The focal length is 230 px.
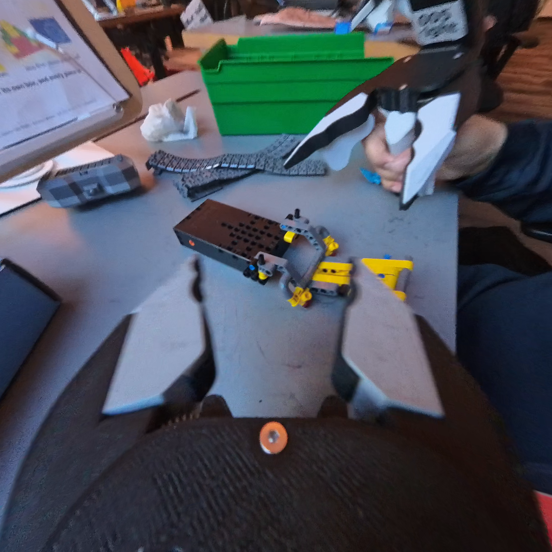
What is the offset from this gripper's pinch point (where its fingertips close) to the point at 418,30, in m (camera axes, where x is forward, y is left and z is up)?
(0.048, -0.123, 0.197)

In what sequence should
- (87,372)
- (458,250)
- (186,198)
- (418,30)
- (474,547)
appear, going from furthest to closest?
(458,250) → (186,198) → (418,30) → (87,372) → (474,547)

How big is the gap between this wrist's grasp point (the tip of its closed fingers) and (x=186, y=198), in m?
0.210

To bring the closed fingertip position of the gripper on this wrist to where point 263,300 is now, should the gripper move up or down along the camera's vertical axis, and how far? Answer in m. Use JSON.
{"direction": "down", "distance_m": 0.037}

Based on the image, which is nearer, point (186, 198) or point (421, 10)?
point (421, 10)

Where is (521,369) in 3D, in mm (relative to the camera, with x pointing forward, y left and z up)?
(164, -174, -66)

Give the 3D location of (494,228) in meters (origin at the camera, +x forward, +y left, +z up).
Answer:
(0.629, -0.595, 0.130)

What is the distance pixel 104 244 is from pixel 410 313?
0.974 feet

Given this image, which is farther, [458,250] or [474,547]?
[458,250]

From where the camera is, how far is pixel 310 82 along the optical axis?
348 millimetres

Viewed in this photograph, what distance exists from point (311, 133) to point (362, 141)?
7.2 centimetres

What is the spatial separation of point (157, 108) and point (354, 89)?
1.179 ft

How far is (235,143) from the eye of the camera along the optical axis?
401mm

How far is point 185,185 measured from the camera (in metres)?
0.289

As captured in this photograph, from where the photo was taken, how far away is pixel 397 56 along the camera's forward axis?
50.2cm

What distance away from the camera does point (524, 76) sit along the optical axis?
2.697 metres

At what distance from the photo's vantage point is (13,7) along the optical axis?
9.69 inches

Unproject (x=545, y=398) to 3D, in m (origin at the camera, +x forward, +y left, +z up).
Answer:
(0.146, -0.170, -0.078)

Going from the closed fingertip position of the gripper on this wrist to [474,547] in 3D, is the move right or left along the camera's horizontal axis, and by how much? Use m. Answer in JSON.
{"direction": "right", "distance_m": 0.032}

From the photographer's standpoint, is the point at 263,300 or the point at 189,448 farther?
the point at 263,300

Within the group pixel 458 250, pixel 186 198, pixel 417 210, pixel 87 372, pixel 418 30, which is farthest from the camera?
pixel 458 250

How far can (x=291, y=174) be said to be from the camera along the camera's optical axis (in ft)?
1.086

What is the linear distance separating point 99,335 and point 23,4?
1.223 feet

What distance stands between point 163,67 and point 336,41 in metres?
2.262

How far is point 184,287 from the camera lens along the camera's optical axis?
10.1 centimetres

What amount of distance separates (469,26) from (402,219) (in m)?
0.156

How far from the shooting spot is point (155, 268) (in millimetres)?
233
